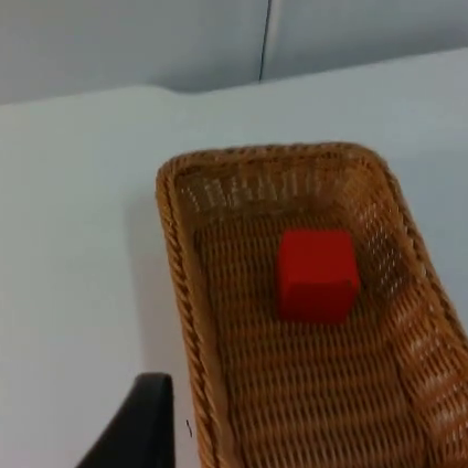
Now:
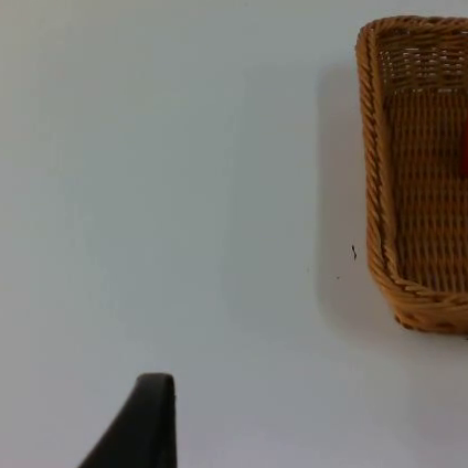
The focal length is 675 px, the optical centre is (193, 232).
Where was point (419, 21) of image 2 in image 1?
[216, 155]
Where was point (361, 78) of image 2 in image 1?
[166, 234]
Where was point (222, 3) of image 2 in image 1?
[7, 128]
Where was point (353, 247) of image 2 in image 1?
[188, 422]
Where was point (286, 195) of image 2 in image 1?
[106, 369]
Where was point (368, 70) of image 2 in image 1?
[171, 223]
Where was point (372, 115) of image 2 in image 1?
[183, 281]
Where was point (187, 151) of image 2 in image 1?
out of view
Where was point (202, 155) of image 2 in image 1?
[5, 331]
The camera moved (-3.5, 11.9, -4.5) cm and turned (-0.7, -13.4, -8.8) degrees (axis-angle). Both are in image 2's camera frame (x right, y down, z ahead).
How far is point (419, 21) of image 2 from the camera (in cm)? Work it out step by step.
In image 1: (216, 155)
Lens distortion: small
Corrected for the turn = (216, 155) rotated by (0.7, 13.4, 8.8) degrees = (391, 161)
Disparity in y = 161 − 21 = 140 px
Pixels from centre = 161 − 232 = -71 px
Depth = (focal length × move down − pixels from centre × move ahead) / disparity = (675 × 11.9 − (-71) × (-4.5)) / 140 = (8032.5 − 319.5) / 140 = 7713 / 140 = 55.1 cm
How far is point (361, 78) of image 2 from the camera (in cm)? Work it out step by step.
In image 1: (166, 234)
Lens distortion: small
Corrected for the turn = (166, 234) rotated by (0.7, 13.4, 8.8) degrees = (326, 234)
Disparity in y = 234 − 78 = 156 px
Pixels from centre = 234 − 232 = 2 px
Depth = (focal length × move down − pixels from centre × move ahead) / disparity = (675 × 11.9 − 2 × (-4.5)) / 156 = (8032.5 − (-9)) / 156 = 8041.5 / 156 = 51.5 cm
